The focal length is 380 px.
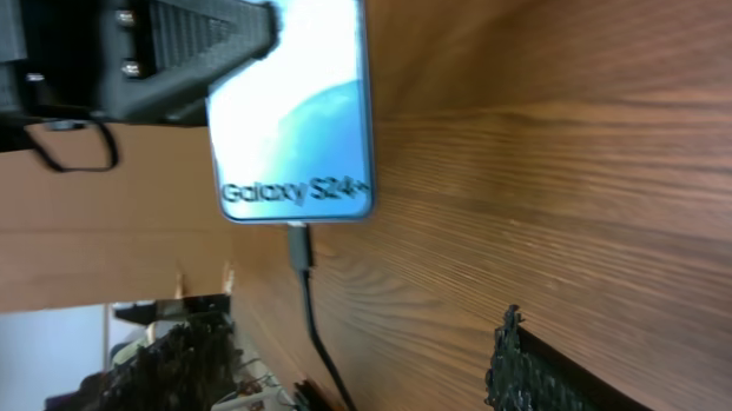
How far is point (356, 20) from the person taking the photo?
0.147 m

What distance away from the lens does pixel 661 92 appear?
20.3 cm

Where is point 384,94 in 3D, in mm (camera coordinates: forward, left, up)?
(402, -20, 117)

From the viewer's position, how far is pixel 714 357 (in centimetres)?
18.6

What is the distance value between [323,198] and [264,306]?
588 mm

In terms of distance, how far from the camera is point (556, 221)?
0.820ft

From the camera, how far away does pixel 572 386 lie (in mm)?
64

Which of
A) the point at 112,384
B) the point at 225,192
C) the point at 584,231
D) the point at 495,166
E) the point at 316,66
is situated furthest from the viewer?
the point at 495,166

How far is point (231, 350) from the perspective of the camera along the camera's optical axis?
10.809 ft

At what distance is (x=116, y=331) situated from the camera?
3.288m

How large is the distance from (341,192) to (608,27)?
193mm

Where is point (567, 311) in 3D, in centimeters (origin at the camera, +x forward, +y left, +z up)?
(24.4, -12.8, -6.7)

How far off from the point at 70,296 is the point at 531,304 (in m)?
0.801

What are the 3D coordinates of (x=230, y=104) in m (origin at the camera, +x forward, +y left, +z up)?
(0.169, 0.061, 0.045)

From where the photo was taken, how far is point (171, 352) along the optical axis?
7.3 centimetres

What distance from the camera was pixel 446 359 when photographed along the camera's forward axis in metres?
0.328

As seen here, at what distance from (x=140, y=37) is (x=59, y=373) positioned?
406.8cm

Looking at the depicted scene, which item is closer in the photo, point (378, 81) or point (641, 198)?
point (641, 198)

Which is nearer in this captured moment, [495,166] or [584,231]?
[584,231]

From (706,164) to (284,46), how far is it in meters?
0.208

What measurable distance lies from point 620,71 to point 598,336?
15.5 centimetres

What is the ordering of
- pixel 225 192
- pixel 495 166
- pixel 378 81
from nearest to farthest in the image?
pixel 225 192 < pixel 495 166 < pixel 378 81

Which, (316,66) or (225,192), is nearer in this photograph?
(316,66)
